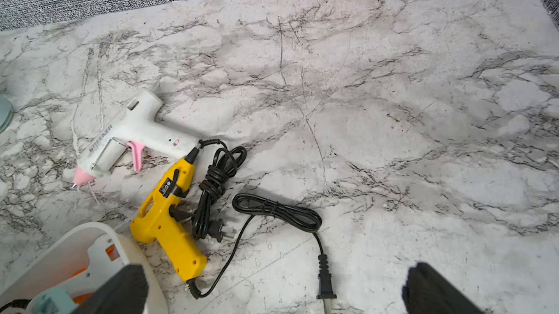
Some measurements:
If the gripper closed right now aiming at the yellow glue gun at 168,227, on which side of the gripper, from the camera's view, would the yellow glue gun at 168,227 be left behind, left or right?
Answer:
Left.
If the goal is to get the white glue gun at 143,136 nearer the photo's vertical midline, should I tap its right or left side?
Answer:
Left.
